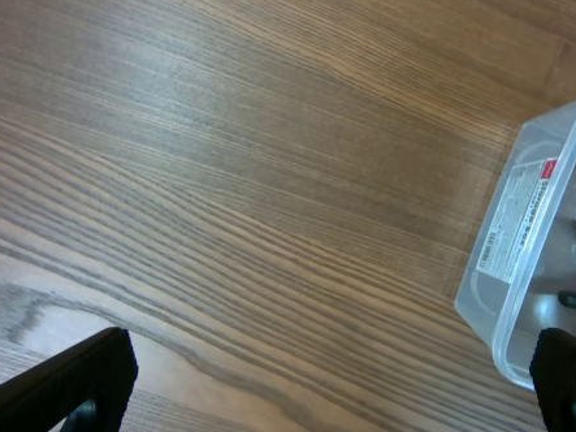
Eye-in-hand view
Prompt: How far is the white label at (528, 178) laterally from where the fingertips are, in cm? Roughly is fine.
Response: right 12 centimetres

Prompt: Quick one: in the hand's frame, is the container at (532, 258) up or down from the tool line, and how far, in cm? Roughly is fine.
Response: down 6 centimetres

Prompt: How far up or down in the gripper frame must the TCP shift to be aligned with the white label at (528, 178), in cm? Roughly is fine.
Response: down 3 centimetres

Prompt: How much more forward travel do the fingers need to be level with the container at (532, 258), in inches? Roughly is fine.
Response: approximately 5 inches

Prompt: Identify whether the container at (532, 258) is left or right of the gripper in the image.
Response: right

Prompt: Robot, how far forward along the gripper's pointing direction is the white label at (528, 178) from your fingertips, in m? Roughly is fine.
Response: approximately 0.18 metres

